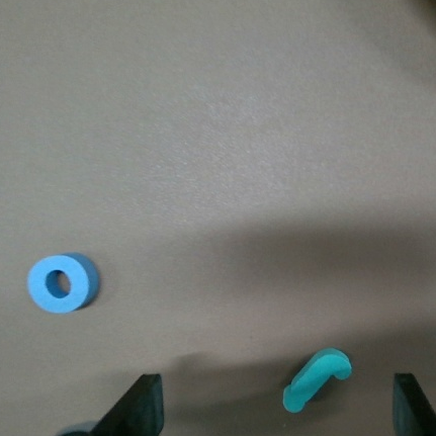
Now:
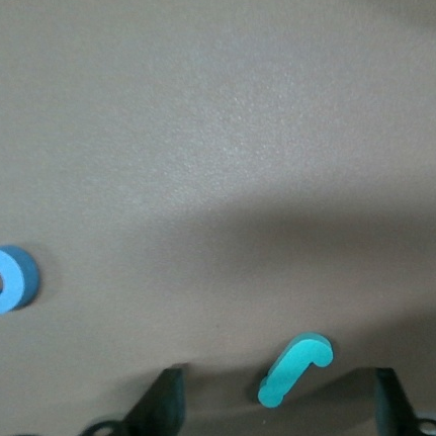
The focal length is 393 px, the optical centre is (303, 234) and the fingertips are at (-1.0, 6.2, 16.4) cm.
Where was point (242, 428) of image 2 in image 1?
[264, 430]
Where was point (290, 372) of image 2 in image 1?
[312, 383]
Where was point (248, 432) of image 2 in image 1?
[270, 434]
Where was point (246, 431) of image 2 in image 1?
[268, 433]
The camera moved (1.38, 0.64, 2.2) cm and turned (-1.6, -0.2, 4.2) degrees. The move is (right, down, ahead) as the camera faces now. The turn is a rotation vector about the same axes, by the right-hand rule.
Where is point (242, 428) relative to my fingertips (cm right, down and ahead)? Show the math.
Match in image 1: (264, 430)
Lens distortion: small
Corrected for the turn = (264, 430) rotated by (1.6, 0.2, -4.2) degrees = (280, 419)
Disparity in x = 280 - 242 = 38 px
Pixels from centre = 280 - 303 = -23 px
Depth = (focal length * move right - pixels from centre * move ahead) / disparity = (393 * 1.38 - (-23) * 2.2) / 38 = (542.34 - (-50.6)) / 38 = 592.94 / 38 = 15.6 cm
Right of the camera = (x - centre x) * depth / focal length = (242 - 303) * 15.6 / 393 = -2.4 cm
Down from the camera = (y - centre y) * depth / focal length = (428 - 234) * 15.6 / 393 = 7.7 cm
Offset = (right, down, depth) - fingertips = (-2.4, 7.7, 15.6) - (-1.0, 6.2, 16.4) = (-1.4, 1.5, -0.8) cm
Between the fingers? maybe
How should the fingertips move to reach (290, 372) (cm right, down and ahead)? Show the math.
Match in image 1: (312, 383)
Lens distortion: small
Corrected for the turn = (312, 383) rotated by (1.6, 0.2, -4.2) degrees = (324, 370)
Disparity in x = 324 - 290 = 34 px
Pixels from centre = 324 - 303 = 21 px
Depth = (focal length * move right - pixels from centre * move ahead) / disparity = (393 * 1.38 - 21 * 2.2) / 34 = (542.34 - 46.2) / 34 = 496.14 / 34 = 14.6 cm
Right of the camera = (x - centre x) * depth / focal length = (290 - 303) * 14.6 / 393 = -0.5 cm
Down from the camera = (y - centre y) * depth / focal length = (372 - 234) * 14.6 / 393 = 5.1 cm
Offset = (right, down, depth) - fingertips = (-0.5, 5.1, 14.6) - (-1.0, 6.2, 16.4) = (0.5, -1.1, -1.8) cm
Between the fingers? maybe
